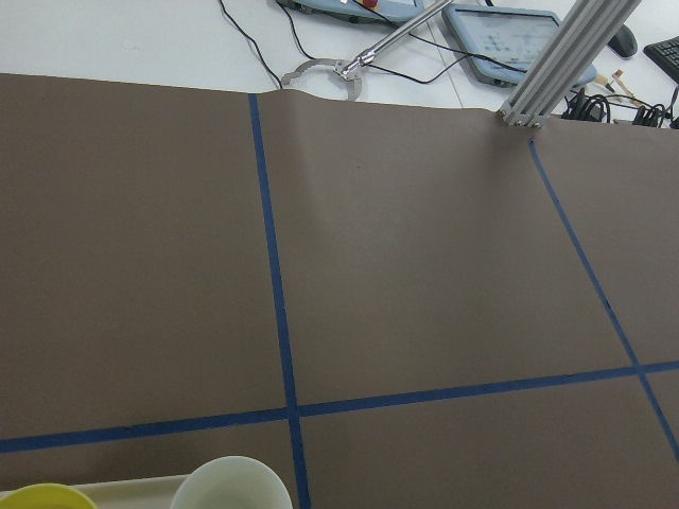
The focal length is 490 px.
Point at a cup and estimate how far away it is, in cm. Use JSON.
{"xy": [231, 481], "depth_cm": 37.4}
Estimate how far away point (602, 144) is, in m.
0.767
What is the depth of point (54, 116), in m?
0.526
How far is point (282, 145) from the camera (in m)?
0.589
